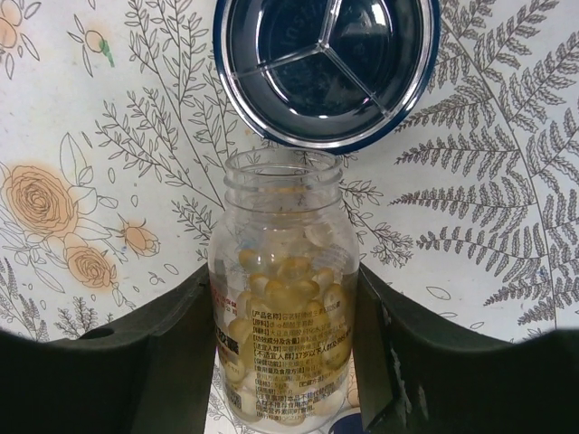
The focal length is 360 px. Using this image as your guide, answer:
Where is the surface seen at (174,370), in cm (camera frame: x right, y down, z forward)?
(-2.7, 3.5, 8.2)

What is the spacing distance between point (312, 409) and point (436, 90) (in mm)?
121

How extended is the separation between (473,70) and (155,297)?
182 mm

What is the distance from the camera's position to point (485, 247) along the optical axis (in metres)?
0.152

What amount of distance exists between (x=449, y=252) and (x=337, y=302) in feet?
0.246

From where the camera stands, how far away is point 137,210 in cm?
17.3

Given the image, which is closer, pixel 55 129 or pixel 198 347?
pixel 198 347

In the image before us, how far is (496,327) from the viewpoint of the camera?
167 millimetres

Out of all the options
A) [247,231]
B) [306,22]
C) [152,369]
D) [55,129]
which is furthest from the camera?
[55,129]

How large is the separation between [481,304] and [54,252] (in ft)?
0.724

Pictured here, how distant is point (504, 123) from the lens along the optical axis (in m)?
0.132

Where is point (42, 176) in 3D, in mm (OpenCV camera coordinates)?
(-123, -22, 174)

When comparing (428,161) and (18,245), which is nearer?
(428,161)

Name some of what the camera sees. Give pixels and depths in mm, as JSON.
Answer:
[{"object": "open pill bottle", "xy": [282, 307], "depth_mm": 101}, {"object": "round three-compartment tin", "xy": [326, 63], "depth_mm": 126}]

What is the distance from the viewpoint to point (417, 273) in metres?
0.163

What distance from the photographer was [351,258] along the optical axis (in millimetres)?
111

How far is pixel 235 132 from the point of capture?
0.149 meters

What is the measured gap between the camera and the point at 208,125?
0.150 metres
